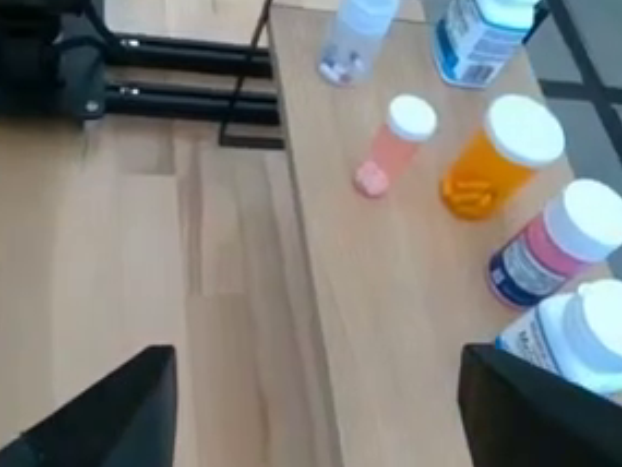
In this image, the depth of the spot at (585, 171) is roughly 6.3 ft.
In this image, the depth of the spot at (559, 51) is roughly 7.1 ft.
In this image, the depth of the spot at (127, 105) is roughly 1.9 ft.
